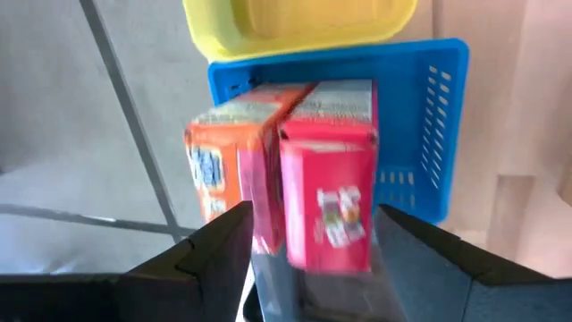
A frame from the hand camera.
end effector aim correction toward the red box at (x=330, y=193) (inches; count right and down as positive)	[+0.3, -0.1]
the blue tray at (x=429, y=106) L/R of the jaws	right
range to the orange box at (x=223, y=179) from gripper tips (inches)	1.9
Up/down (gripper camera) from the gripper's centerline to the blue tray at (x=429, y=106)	up
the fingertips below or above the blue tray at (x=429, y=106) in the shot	below
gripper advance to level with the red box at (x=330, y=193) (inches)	0.4
